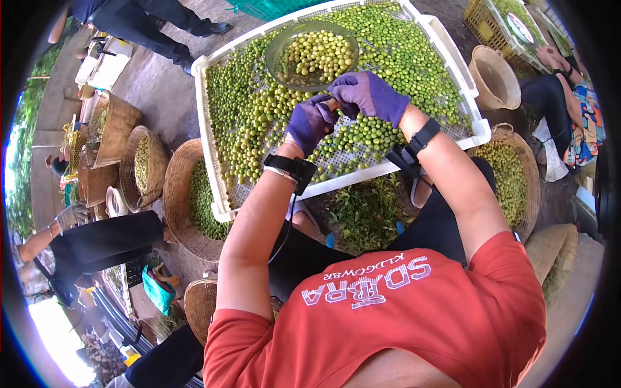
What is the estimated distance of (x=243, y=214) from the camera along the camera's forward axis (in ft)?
0.998

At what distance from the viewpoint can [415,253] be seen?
0.802 ft

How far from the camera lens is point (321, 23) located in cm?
45.1

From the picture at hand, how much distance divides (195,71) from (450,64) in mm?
832

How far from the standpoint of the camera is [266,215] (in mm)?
304

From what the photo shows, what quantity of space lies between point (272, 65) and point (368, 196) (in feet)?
1.917

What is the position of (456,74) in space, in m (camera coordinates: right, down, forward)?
(0.415, -0.324, 0.367)

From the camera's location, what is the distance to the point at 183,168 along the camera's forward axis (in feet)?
2.841

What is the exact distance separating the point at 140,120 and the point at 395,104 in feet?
5.331

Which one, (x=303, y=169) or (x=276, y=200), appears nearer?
(x=276, y=200)

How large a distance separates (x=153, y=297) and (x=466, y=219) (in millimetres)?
1650

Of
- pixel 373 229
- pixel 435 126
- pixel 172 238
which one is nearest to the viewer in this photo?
pixel 435 126

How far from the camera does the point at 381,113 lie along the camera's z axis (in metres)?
0.297

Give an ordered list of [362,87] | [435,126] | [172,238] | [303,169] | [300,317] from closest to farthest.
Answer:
[300,317] < [435,126] < [362,87] < [303,169] < [172,238]

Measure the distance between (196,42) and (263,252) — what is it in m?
1.528

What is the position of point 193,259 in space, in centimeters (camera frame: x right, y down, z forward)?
(-70.1, 42.5, 100.7)

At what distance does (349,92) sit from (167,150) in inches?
48.68

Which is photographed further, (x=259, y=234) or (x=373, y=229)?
(x=373, y=229)

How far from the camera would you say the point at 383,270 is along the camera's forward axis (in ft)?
0.811

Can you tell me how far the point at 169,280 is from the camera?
0.978 m

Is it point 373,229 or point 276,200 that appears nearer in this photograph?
point 276,200

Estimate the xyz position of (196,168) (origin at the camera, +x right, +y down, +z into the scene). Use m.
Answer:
(-0.564, -0.106, 0.885)

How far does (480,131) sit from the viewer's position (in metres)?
0.362
